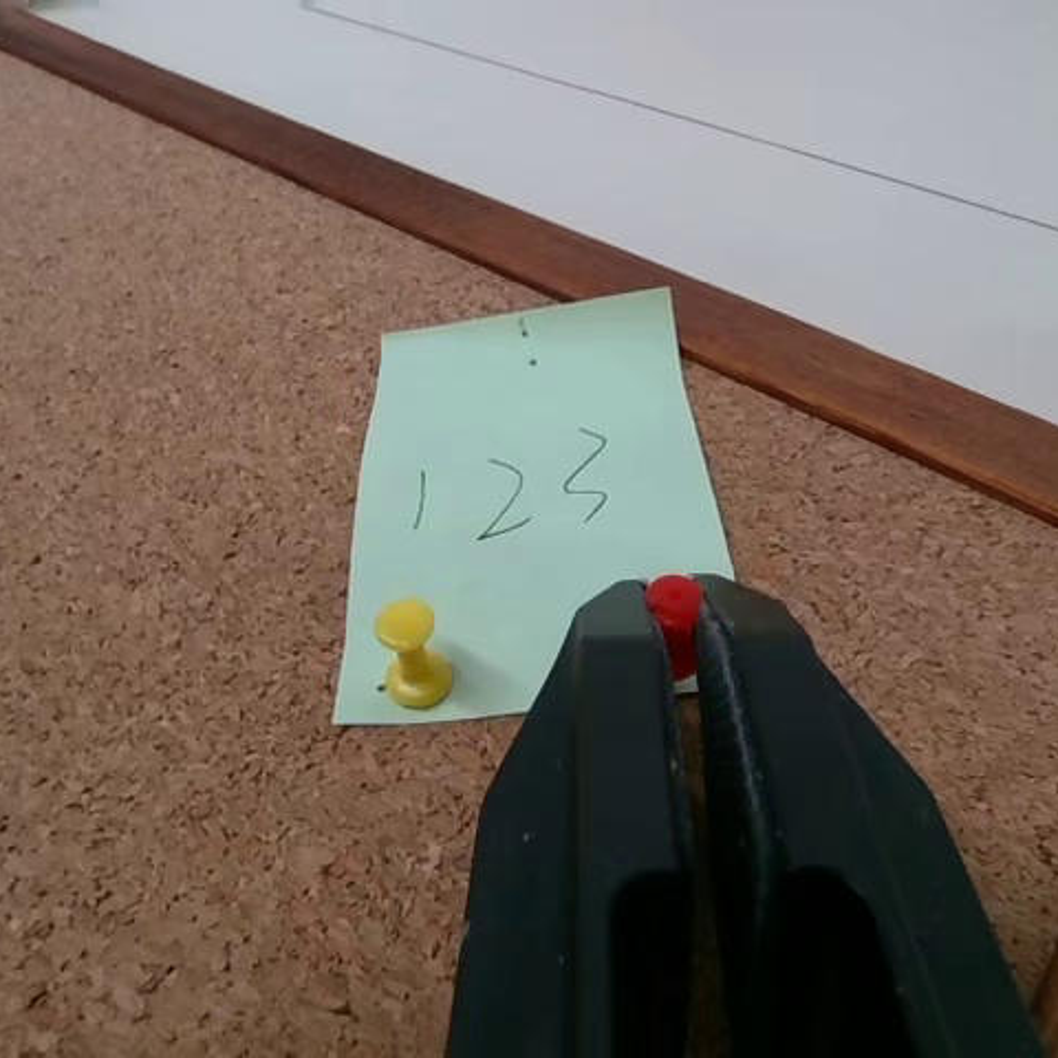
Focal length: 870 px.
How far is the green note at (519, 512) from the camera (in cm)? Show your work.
Real span: about 5.0 cm
Edges: (354, 540), (711, 480)
Apparent span = sqrt((711 - 354)^2 + (540 - 480)^2) = 362 px
Depth = focal length * real span / apparent span = 870 * 5.0 / 362 = 12.0 cm
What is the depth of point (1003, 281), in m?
0.180
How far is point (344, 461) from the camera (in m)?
0.130
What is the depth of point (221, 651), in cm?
10.8
